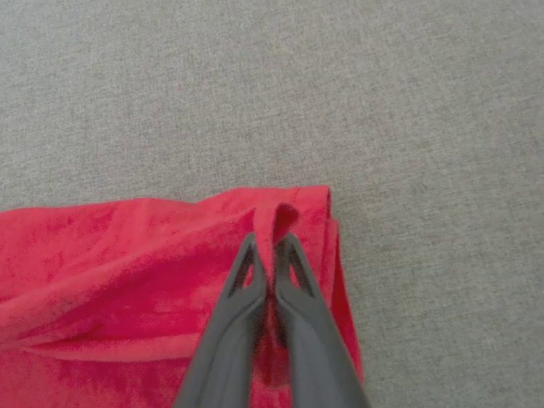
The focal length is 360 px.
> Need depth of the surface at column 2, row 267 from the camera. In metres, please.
roughly 0.176 metres
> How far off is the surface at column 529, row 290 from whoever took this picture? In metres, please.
roughly 0.147 metres
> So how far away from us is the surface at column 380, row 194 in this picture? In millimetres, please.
roughly 164 millimetres
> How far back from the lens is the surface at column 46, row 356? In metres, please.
roughly 0.167 metres
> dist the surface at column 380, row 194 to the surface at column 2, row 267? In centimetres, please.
roughly 18.6 centimetres
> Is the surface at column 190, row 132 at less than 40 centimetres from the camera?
yes
